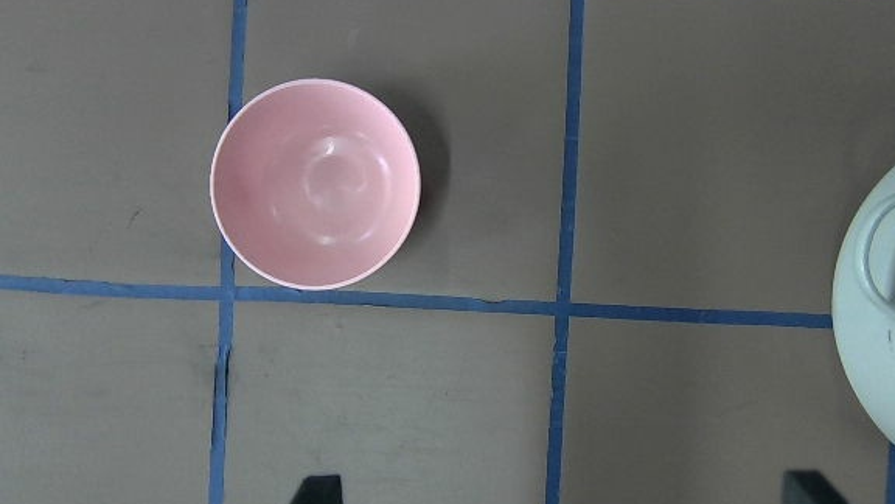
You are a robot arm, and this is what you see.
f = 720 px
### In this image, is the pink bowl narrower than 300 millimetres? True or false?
true

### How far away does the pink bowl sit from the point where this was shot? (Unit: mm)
509 millimetres

